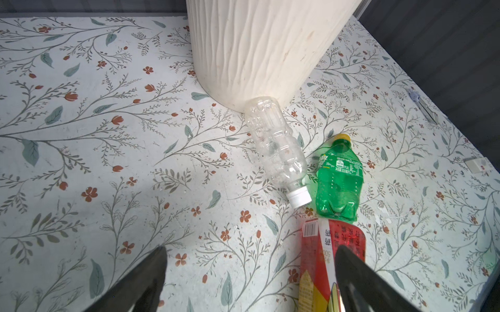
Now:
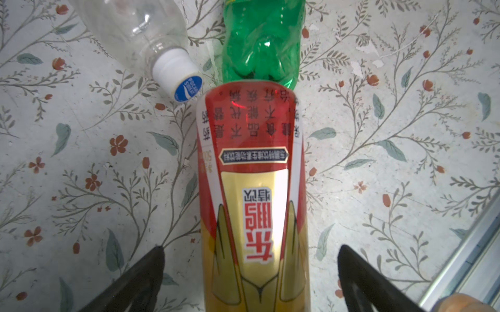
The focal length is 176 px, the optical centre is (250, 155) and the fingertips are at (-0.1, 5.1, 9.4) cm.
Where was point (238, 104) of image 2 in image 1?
[345, 234]
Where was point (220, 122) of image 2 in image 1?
[337, 239]
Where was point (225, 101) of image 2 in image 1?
[339, 230]
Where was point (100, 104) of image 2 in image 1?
[240, 187]
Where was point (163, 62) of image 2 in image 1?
[298, 192]
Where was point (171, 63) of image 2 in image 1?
[302, 194]
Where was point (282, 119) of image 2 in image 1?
[362, 248]
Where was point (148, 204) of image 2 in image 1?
[254, 262]
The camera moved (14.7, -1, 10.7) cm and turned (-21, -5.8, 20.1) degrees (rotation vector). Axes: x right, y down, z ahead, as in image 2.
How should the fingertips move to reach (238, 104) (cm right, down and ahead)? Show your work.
In image 1: (345, 234)
Lens distortion: small
Corrected for the turn = (345, 234) rotated by (21, 5.8, -20.1) degrees = (374, 129)
Parallax in x = 374 − 238 = 136 px
Pixels from centre = 374 − 250 = 124 px
Depth = (focal length × move right − pixels from centre × move ahead) / parallax = (176 × 14.7 − 124 × 10.7) / 136 = (2587.2 − 1326.8) / 136 = 1260.4 / 136 = 9.3 cm
Right of the camera ≈ -0.6 cm
Down from the camera ≈ -2.5 cm
From the fingertips = (right, down, depth) − fingertips = (-0.6, -2.5, 9.3) − (-0.1, 5.1, 9.4) = (-0.5, -7.6, -0.1) cm
Between the fingers? no
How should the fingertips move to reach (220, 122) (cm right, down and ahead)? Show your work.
In image 1: (337, 239)
Lens distortion: small
Corrected for the turn = (337, 239) rotated by (21, 5.8, -20.1) degrees = (366, 136)
Parallax in x = 366 − 220 = 146 px
Pixels from centre = 366 − 250 = 116 px
Depth = (focal length × move right − pixels from centre × move ahead) / parallax = (176 × 14.7 − 116 × 10.7) / 146 = (2587.2 − 1241.2) / 146 = 1346 / 146 = 9.2 cm
Right of the camera = (x − centre x) × depth / focal length = (220 − 250) × 9.2 / 176 = -1.6 cm
Down from the camera = (y − centre y) × depth / focal length = (122 − 155) × 9.2 / 176 = -1.7 cm
From the fingertips = (right, down, depth) − fingertips = (-1.6, -1.7, 9.2) − (-0.1, 5.1, 9.4) = (-1.5, -6.8, -0.2) cm
Between the fingers? no
